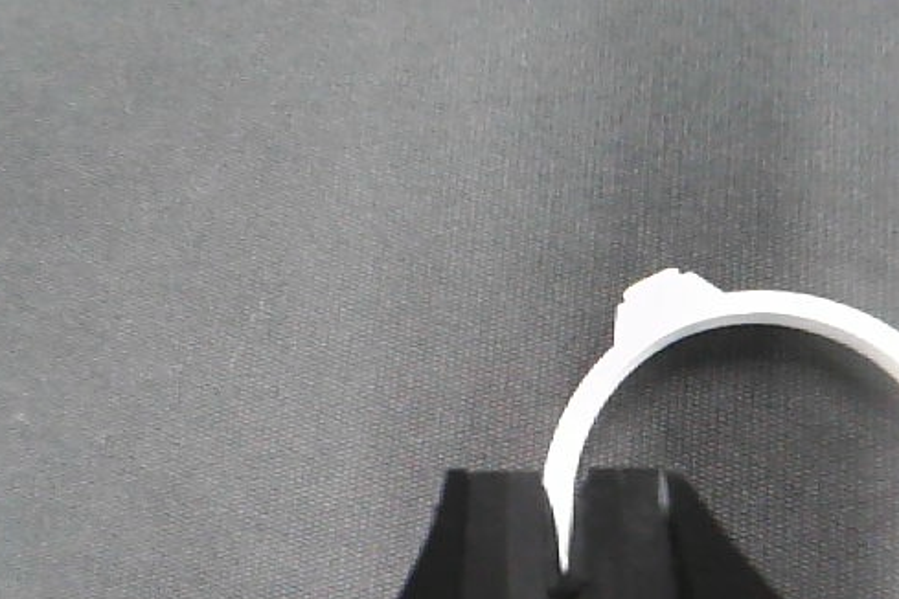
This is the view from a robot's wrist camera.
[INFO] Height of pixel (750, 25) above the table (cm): 0
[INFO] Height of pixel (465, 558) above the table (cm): 18
